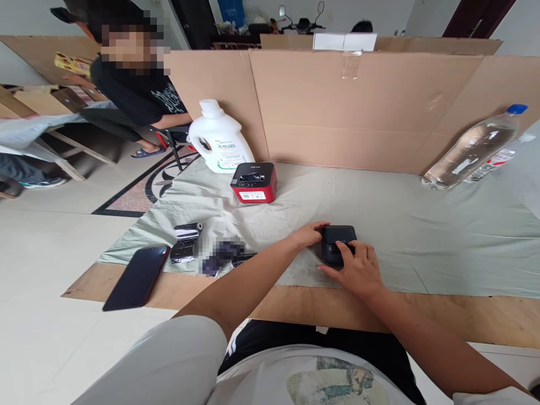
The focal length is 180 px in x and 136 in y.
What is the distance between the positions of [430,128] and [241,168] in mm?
605

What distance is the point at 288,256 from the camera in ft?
1.141

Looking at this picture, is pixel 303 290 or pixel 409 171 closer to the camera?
pixel 303 290

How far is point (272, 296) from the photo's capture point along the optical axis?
38.0 centimetres

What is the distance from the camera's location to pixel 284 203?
57.5 centimetres

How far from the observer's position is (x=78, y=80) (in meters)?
1.396

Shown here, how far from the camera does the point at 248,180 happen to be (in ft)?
1.813

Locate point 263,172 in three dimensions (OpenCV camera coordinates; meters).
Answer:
(-0.012, -0.124, 0.567)

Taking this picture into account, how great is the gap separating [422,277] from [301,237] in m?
0.323

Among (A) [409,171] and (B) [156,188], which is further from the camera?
(B) [156,188]

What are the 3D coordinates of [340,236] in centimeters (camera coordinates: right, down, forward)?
(17.2, 11.0, 40.1)

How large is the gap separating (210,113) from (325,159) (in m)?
0.424

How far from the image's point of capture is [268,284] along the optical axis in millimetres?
310

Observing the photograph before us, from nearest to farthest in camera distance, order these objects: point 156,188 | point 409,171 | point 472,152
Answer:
1. point 472,152
2. point 409,171
3. point 156,188

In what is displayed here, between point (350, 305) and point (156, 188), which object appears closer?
point (350, 305)

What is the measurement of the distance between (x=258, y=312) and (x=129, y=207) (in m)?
1.510

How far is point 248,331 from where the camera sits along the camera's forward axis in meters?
0.398

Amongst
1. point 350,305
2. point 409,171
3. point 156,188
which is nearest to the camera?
point 350,305

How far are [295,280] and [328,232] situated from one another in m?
0.163

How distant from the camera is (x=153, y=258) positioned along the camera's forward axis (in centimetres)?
50.4

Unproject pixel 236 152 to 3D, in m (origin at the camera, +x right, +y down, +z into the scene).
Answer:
(-0.104, -0.226, 0.641)

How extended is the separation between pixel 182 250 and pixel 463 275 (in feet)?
2.321

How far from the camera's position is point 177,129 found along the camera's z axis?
4.009 ft
